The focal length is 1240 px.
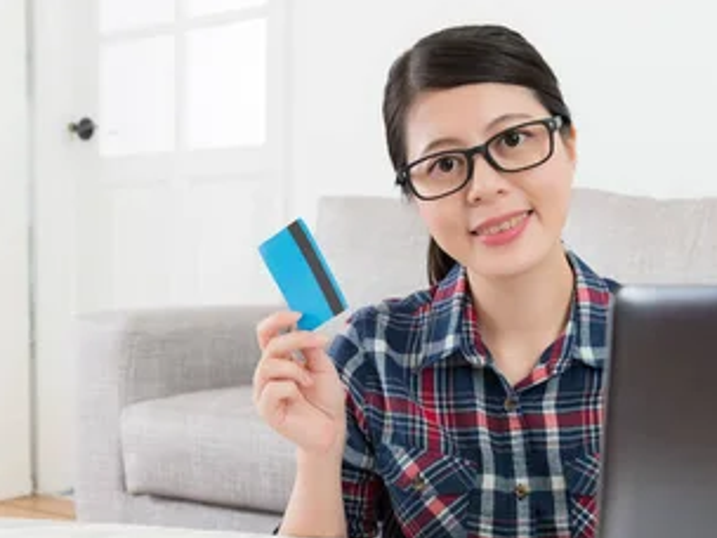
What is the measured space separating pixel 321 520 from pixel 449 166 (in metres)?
0.34

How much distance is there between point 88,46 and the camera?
3496 mm

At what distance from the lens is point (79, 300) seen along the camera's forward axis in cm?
348

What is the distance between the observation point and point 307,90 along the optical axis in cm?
297

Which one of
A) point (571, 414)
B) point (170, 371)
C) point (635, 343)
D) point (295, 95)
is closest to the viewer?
point (635, 343)

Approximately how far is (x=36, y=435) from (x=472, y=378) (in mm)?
2538

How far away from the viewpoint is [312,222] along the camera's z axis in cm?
282

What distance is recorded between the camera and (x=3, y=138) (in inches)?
133

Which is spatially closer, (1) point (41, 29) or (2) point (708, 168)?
(2) point (708, 168)

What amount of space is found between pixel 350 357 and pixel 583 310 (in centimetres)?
23

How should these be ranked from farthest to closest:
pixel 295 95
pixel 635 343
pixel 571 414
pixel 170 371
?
1. pixel 295 95
2. pixel 170 371
3. pixel 571 414
4. pixel 635 343

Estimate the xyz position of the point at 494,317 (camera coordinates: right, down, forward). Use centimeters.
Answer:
(13, 5, 118)

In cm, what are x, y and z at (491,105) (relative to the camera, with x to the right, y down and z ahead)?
(11, -14, 108)

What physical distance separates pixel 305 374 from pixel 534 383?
0.24m

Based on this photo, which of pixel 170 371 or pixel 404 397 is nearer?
pixel 404 397

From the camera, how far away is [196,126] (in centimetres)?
328

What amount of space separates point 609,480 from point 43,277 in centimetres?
318

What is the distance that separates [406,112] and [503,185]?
119 millimetres

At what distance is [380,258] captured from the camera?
2.29 metres

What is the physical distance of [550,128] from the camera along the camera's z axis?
1088 millimetres

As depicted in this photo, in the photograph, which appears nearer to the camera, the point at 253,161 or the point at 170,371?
the point at 170,371

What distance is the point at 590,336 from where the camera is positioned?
1.14m

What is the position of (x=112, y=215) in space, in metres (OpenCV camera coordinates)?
(-0.69, -0.15, 3.45)
